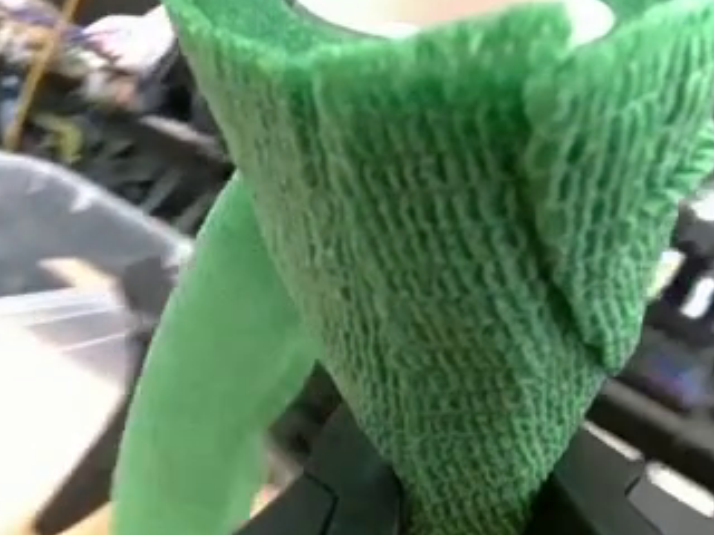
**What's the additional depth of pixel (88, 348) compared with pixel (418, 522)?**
29.9 centimetres

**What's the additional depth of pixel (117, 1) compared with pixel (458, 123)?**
343.5 centimetres

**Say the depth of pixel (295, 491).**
6.9 centimetres

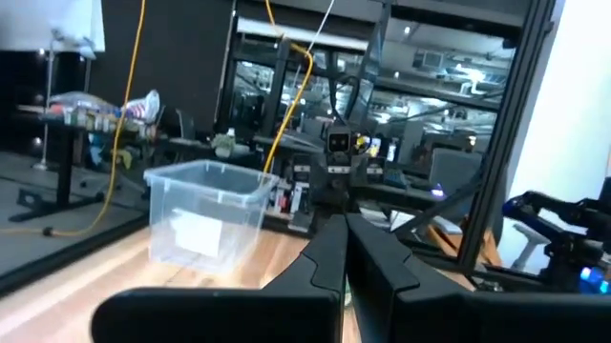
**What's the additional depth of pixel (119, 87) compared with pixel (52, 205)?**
88.1 centimetres

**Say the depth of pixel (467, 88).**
368.4 centimetres

